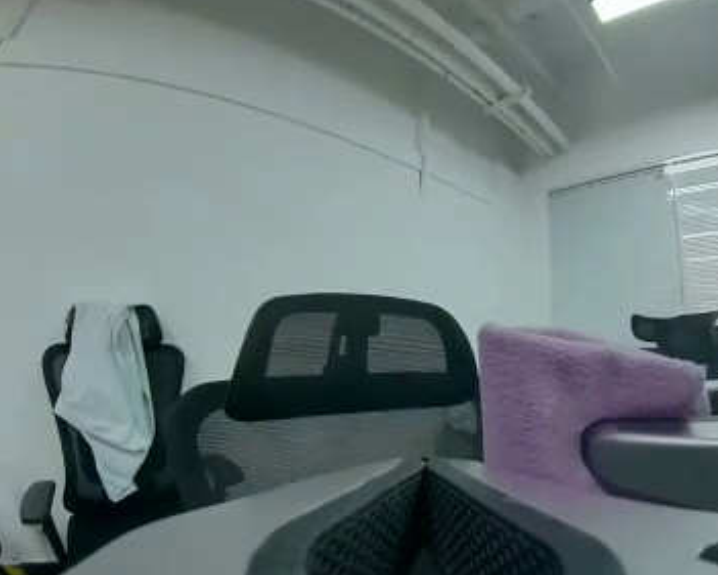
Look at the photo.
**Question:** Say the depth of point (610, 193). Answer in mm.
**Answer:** 1968 millimeters or so.

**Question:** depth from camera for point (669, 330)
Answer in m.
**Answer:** Point (669, 330) sits about 0.851 meters away.

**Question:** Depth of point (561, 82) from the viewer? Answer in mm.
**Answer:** Depth: 2223 millimeters.

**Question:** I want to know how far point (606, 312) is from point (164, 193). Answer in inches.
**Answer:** That's roughly 114.3 inches.

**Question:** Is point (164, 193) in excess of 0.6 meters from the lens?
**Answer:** Yep

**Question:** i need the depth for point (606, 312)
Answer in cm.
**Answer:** Close to 194.7 centimeters.

